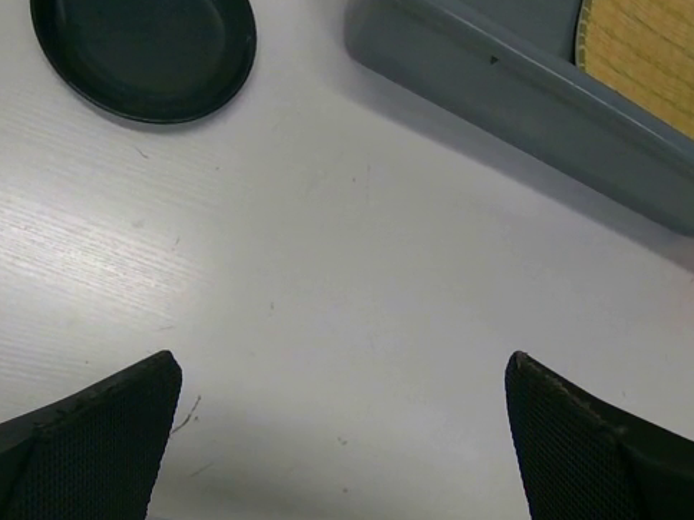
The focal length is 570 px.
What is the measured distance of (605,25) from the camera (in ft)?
1.90

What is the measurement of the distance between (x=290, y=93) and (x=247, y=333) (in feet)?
0.63

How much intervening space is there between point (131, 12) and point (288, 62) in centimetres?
11.8

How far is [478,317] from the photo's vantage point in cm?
49.8

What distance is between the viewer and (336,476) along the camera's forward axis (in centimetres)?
43.4

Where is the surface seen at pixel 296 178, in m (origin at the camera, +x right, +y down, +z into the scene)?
(-0.040, -0.064, 0.450)

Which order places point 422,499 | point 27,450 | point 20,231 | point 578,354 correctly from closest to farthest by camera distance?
point 27,450, point 20,231, point 422,499, point 578,354

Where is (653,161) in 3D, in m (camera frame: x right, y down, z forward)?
(0.242, -0.078, 0.441)

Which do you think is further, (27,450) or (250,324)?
(250,324)

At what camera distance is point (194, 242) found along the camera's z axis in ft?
1.36

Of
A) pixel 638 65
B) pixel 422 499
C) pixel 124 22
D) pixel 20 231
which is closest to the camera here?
pixel 20 231

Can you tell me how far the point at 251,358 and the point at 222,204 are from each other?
0.12 metres

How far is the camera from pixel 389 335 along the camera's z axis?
464 millimetres

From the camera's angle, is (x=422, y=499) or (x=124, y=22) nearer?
(x=124, y=22)

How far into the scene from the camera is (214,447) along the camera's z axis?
40.3 centimetres

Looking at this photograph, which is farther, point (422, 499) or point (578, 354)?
point (578, 354)

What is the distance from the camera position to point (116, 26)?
0.41 m

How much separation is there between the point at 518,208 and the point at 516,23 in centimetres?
17.8

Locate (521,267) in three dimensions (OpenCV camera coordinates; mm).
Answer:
(162, 7, 521)

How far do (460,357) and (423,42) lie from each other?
0.26 m

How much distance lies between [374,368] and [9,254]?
0.27 meters

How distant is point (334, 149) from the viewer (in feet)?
1.52

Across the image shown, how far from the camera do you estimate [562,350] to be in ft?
1.74
